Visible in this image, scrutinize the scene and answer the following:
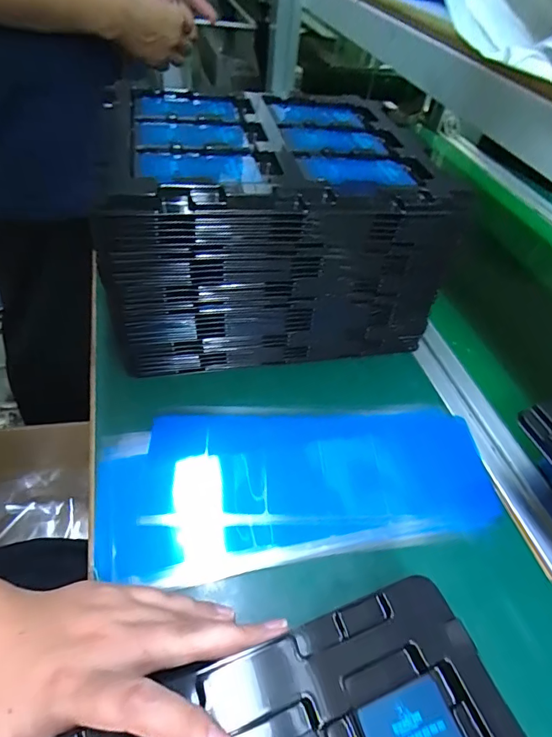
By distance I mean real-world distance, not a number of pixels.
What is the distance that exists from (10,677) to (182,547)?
10.5cm

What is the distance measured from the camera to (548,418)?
0.298 metres

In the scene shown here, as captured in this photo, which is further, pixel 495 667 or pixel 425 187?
pixel 425 187

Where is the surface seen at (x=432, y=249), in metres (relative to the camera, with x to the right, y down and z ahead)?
(0.126, -0.095, 0.354)

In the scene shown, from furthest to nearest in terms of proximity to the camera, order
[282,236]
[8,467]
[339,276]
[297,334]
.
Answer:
[8,467] > [297,334] > [339,276] > [282,236]

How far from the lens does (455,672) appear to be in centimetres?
21.5

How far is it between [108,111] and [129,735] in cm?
44.7

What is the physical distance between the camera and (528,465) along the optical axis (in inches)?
14.38

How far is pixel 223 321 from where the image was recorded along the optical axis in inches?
14.21

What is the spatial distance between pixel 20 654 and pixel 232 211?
0.274 meters

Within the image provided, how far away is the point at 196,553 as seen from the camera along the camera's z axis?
11.19 inches

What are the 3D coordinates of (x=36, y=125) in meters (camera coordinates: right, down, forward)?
(-0.252, -0.256, 0.463)

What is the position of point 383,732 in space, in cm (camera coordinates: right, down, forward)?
(4.9, 16.6, 20.1)

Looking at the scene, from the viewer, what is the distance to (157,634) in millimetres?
221

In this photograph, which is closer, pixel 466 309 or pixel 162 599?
pixel 162 599

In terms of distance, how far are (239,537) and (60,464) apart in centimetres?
70.2

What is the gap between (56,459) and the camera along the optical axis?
85.4cm

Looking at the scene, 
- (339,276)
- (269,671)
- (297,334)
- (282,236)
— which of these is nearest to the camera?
(269,671)

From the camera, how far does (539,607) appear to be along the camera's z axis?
290mm

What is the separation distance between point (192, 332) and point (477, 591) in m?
0.278

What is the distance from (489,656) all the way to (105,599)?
0.771 feet

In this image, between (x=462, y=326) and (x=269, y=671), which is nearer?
(x=269, y=671)

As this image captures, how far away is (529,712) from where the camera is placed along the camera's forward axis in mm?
259
